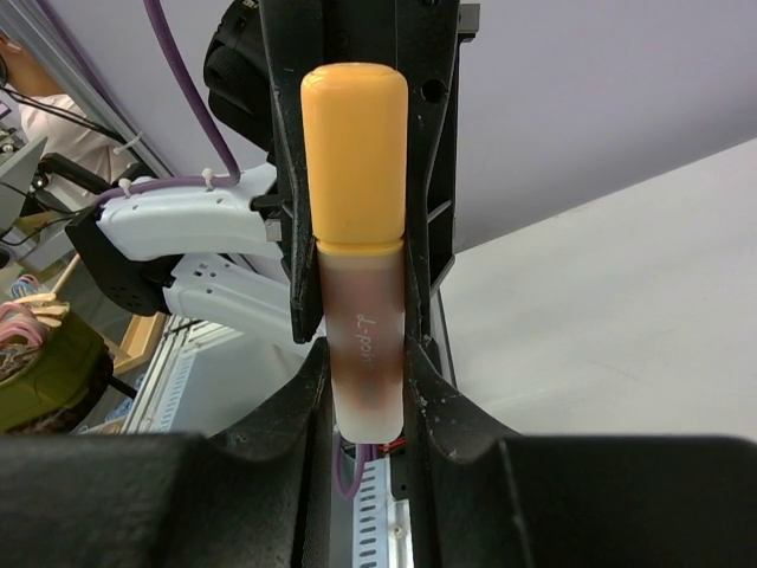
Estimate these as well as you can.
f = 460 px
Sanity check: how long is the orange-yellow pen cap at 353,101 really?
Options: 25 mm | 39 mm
39 mm
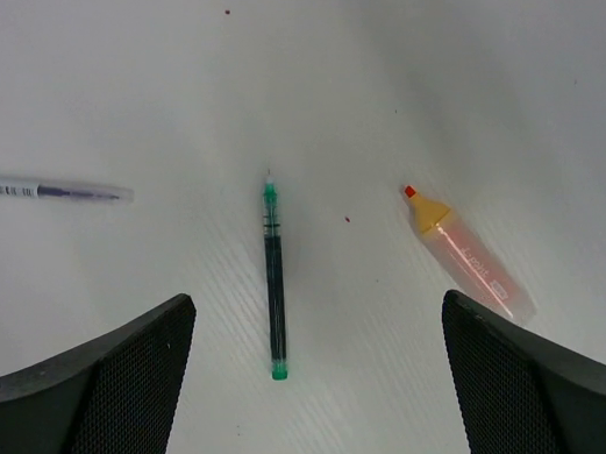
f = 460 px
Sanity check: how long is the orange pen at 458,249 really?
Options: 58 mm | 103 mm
103 mm
